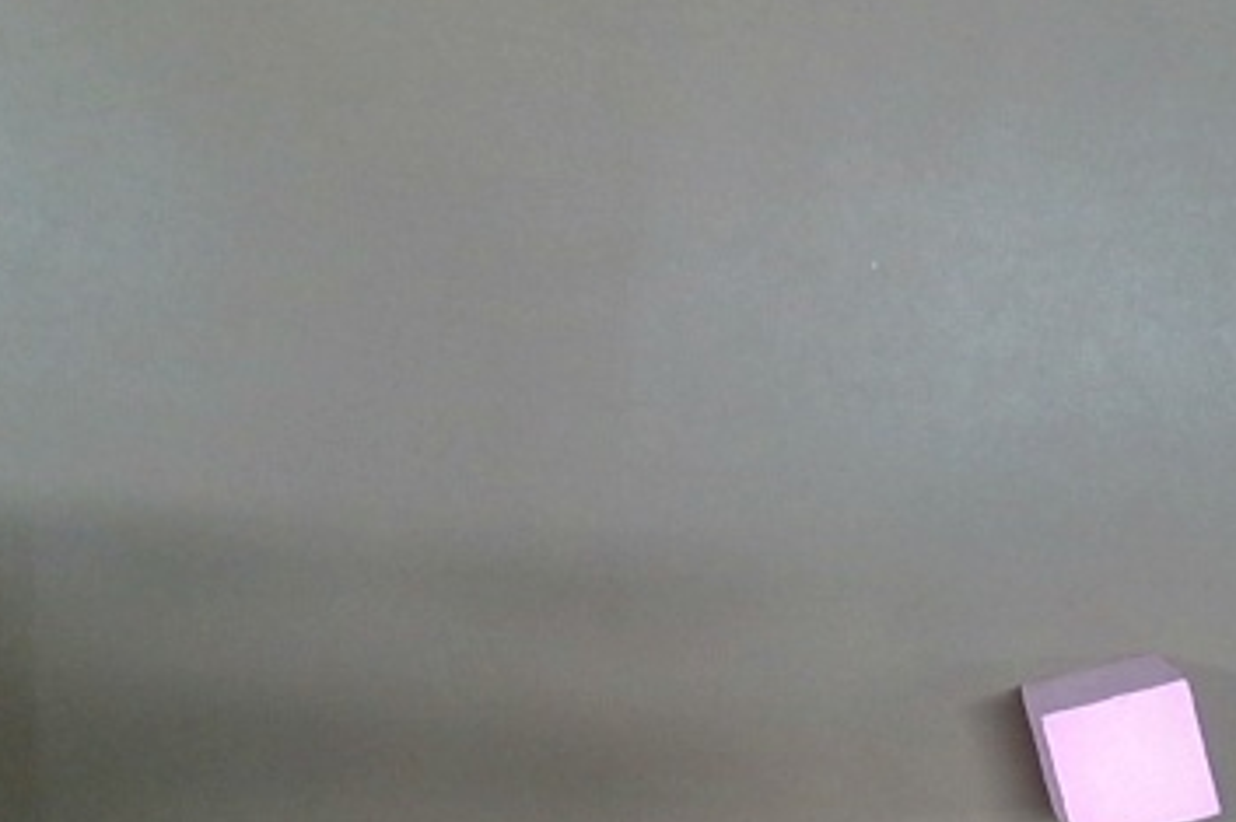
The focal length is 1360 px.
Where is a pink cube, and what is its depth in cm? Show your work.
Pixel: (1115, 729)
Opposite edges: (1045, 769), (1197, 730)
Apparent size = √((1197 − 1045)² + (769 − 730)²) = 157 px
True size ≈ 6.4 cm
Depth = focal length × true size ÷ apparent size = 1360 × 6.4 ÷ 157 = 55.4 cm
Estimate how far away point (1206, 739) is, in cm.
61.2
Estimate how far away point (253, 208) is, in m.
0.588
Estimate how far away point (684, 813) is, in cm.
61.4
